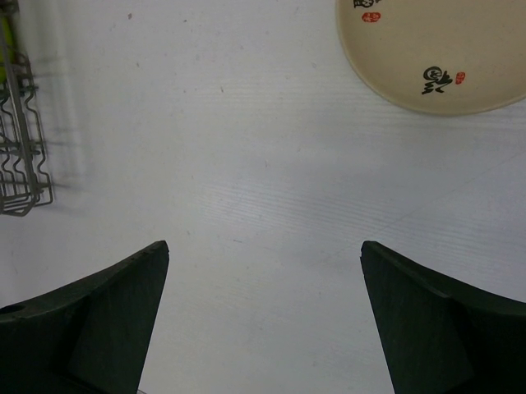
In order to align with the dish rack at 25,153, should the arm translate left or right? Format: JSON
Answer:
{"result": "left"}
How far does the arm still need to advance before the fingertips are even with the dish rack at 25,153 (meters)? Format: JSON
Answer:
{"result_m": 0.228}
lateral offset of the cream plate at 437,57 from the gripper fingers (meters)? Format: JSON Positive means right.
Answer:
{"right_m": 0.116}
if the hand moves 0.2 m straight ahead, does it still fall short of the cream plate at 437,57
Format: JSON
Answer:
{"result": false}
